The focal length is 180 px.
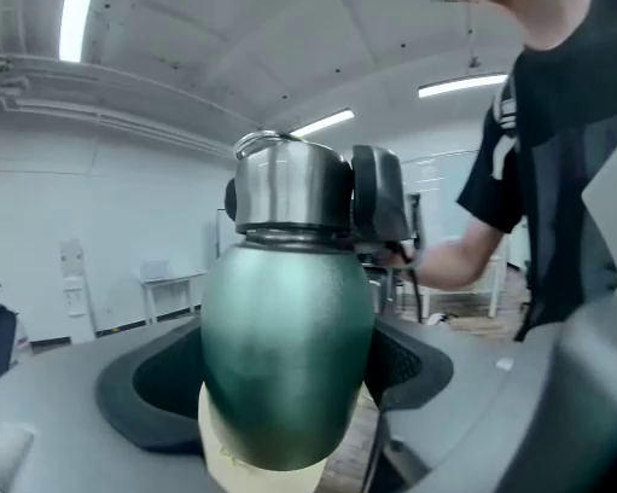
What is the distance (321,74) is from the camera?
86.31 inches

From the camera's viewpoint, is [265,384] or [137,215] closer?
[265,384]

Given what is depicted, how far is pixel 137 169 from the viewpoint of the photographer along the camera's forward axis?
1759mm

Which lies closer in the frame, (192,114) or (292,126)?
(192,114)

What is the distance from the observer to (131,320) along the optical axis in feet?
5.799

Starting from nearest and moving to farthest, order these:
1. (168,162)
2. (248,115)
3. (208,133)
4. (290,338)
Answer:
1. (290,338)
2. (168,162)
3. (208,133)
4. (248,115)

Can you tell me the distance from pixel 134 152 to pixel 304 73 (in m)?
2.871

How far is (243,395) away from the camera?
0.228ft

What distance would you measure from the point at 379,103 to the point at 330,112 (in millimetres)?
1023

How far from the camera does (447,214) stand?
117.64 inches

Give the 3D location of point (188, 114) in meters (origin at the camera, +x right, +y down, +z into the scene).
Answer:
(-2.022, -2.273, 2.251)

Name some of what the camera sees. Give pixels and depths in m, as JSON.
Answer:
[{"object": "dark green bottle", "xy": [285, 342], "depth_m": 0.067}]

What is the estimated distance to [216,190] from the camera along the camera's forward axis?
2.969 meters

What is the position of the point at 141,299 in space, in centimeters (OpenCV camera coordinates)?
(-229.4, 81.0, 192.3)

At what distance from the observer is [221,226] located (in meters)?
2.814

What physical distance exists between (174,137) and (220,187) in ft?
4.178

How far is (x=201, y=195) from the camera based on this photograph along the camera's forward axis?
270.1 cm

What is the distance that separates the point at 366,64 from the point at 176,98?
304.8 centimetres
